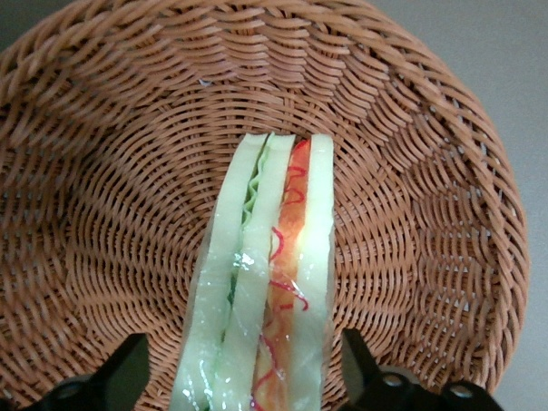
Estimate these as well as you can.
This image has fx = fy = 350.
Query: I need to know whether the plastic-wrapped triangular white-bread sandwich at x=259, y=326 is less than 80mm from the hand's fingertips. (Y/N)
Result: Y
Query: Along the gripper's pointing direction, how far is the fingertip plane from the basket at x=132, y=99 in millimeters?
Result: That'd be 42mm.
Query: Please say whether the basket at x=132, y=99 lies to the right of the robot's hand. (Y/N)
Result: N
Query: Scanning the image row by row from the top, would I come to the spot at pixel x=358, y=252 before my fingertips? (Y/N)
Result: Y.
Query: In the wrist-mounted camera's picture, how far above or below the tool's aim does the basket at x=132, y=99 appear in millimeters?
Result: I'd say 112mm up.
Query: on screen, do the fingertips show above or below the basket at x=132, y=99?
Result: In the shot, the fingertips are below the basket at x=132, y=99.
